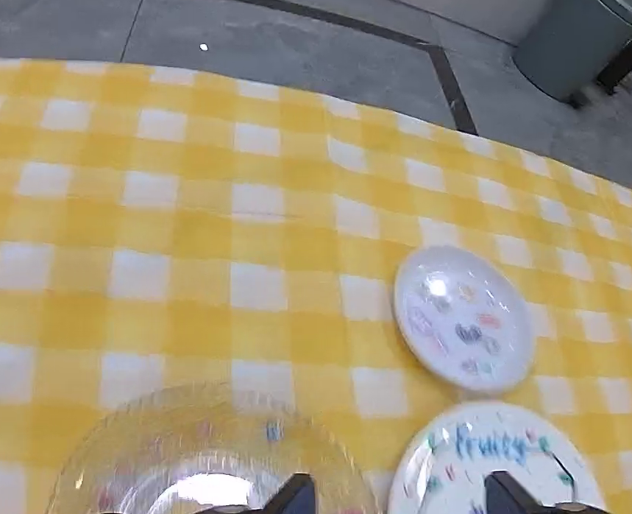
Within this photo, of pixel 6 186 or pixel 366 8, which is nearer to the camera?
pixel 6 186

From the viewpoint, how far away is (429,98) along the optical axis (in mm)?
1217

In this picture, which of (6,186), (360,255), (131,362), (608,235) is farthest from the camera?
(608,235)

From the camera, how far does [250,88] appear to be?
0.380 metres

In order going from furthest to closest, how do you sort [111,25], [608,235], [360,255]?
1. [111,25]
2. [608,235]
3. [360,255]

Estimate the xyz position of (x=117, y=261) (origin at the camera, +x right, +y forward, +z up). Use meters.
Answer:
(-0.101, 0.269, 0.000)

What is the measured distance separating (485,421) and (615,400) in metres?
0.133

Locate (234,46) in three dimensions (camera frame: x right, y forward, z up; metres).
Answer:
(-0.178, 1.082, 0.441)

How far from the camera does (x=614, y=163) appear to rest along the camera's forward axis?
143.5 centimetres

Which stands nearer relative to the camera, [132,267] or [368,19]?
[132,267]

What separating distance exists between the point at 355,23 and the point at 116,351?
1.251m

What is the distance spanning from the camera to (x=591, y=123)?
152.3cm

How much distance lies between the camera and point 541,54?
146.2 cm

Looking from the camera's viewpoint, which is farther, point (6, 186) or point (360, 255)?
point (360, 255)

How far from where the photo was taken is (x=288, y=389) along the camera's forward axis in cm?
26.1

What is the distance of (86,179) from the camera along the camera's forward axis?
290 mm

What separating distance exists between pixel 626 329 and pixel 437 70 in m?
1.069

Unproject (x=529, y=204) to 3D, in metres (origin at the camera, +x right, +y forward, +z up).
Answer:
(0.170, 0.423, 0.047)

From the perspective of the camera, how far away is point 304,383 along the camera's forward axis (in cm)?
26.6

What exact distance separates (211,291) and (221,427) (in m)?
0.072

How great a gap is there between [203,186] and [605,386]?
11.76 inches

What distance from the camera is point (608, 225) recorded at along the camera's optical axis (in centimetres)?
45.9

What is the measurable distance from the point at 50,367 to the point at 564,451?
279mm
